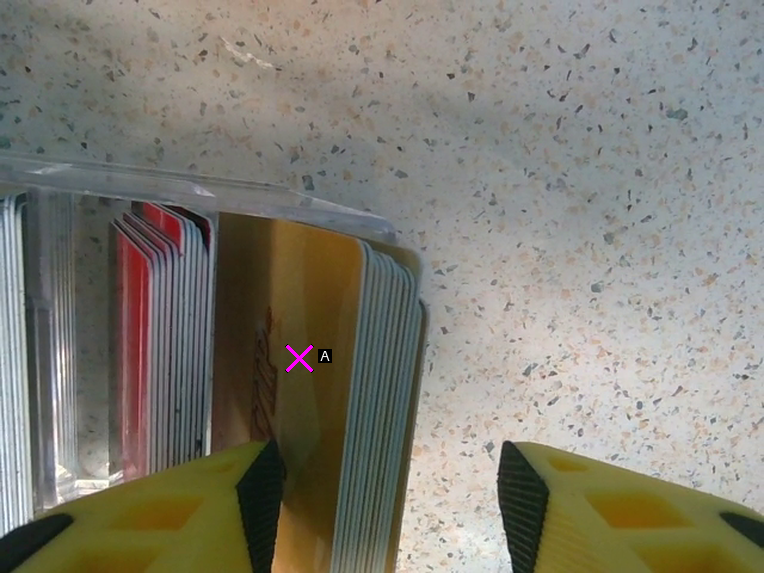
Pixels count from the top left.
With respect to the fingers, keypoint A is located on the left.
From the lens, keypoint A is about 4 inches away.
